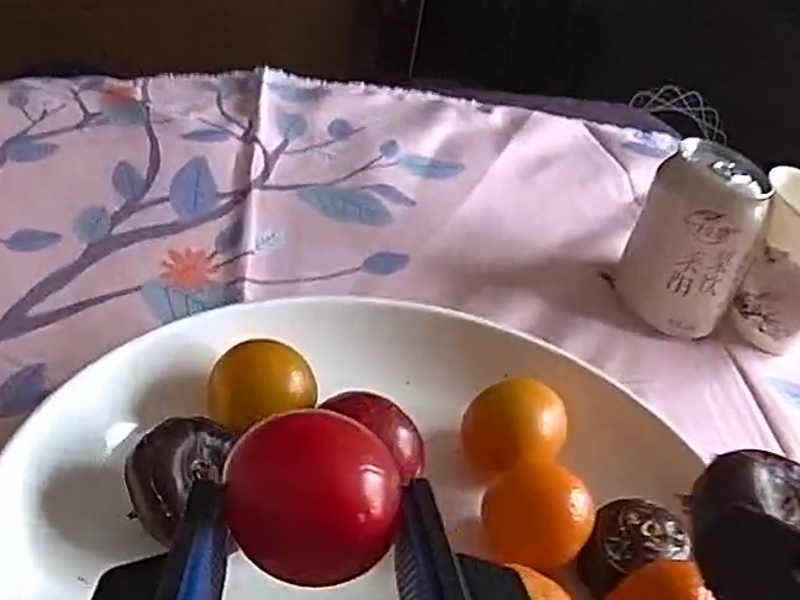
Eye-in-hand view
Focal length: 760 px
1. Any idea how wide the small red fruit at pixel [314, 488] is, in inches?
I'd say 1.0 in.
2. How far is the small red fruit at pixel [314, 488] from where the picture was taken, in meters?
It's roughly 0.108 m from the lens.
